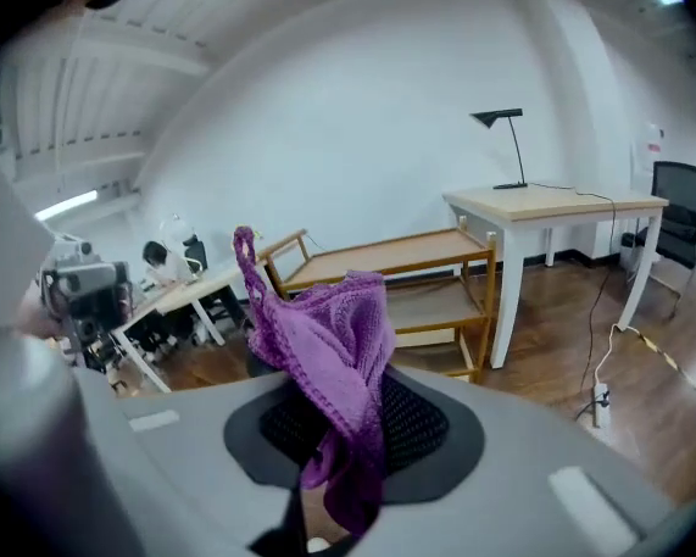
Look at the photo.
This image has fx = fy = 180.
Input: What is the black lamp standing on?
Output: A white-legged table
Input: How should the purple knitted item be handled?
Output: Grip it gently by a thick part of the fabric so the loose stitches don't snag or stretch.
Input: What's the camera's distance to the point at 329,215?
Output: 144.0 centimeters.
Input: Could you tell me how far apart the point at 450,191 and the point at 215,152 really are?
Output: About 218.8 centimeters.
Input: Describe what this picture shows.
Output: A purple knitted cloth is held up close to the camera in a white-walled room with a wooden shelf cart, a table with a black lamp, and a person at a desk in the background.
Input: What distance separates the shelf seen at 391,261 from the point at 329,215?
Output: Best guess: 109.9 centimeters.
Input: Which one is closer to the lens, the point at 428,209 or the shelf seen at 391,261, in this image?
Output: The shelf seen at 391,261 is in front.
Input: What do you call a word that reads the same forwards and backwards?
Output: A palindrome
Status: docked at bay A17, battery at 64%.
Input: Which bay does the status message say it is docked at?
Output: It is docked at bay A17.
